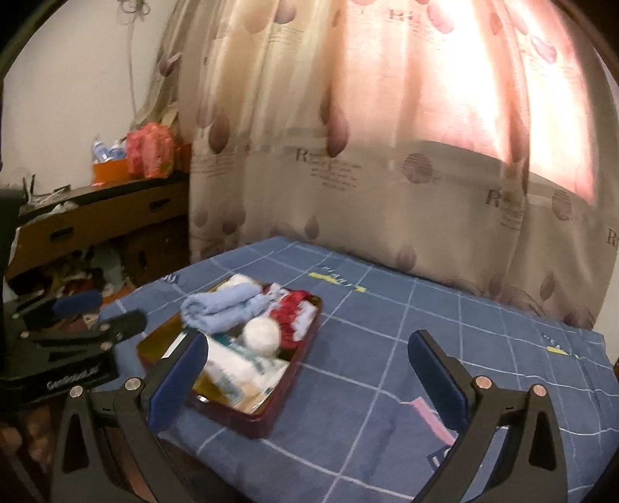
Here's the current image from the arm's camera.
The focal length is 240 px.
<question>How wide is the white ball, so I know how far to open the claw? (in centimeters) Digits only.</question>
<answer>4.5</answer>
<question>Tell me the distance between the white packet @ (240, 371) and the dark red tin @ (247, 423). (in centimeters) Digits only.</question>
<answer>5.5</answer>
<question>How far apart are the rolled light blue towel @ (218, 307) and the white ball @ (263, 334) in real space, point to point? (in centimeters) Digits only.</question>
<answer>6.0</answer>
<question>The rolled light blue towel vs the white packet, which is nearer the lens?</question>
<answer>white packet</answer>
